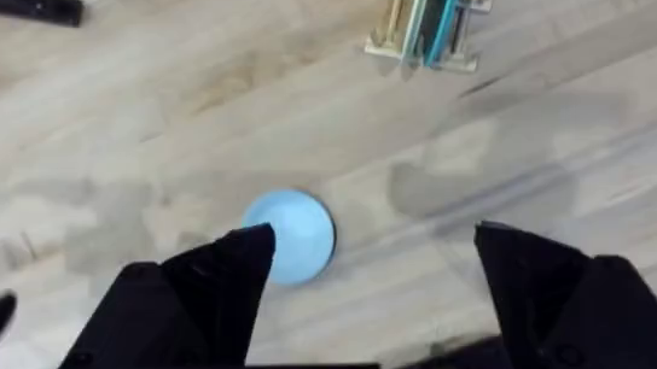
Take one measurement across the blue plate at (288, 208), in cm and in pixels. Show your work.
Physical span ~ 11.4 cm
Edges: (271, 192), (315, 277)
Span in pixels = sqrt((315 - 271)**2 + (277 - 192)**2) = 96 px
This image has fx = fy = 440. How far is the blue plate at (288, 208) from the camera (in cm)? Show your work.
Distance = focal length * physical span / span in pixels = 440 * 11.4 / 96 = 52.2 cm
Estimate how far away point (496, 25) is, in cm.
49.1
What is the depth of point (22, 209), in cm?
57.6
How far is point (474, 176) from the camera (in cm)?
50.3
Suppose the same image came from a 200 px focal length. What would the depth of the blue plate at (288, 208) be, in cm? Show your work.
Distance = focal length * physical span / span in pixels = 200 * 11.4 / 96 = 23.8 cm
